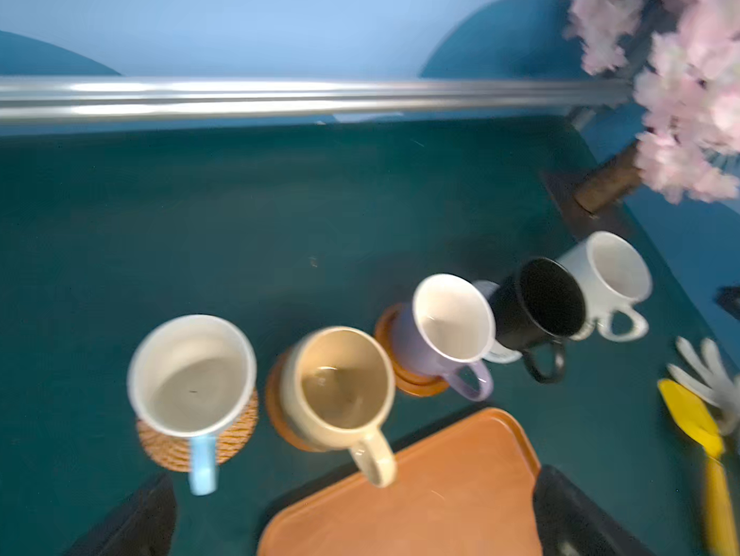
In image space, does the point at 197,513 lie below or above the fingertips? below
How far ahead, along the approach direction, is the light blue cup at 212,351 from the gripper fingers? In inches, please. approx. 6.7 in
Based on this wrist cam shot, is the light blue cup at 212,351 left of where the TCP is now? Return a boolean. true
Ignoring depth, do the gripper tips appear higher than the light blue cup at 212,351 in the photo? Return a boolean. false
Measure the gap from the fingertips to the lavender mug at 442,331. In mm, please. approx. 310 mm
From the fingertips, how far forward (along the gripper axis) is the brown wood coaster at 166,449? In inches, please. approx. 5.7 in
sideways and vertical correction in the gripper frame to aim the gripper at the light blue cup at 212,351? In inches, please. 4.7 in left; 4.3 in down
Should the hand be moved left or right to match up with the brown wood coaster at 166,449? left
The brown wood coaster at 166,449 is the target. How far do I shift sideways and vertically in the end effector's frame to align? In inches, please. 6.5 in left; 7.5 in down
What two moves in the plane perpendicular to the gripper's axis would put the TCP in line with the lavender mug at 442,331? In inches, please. 3.7 in right; 6.1 in down
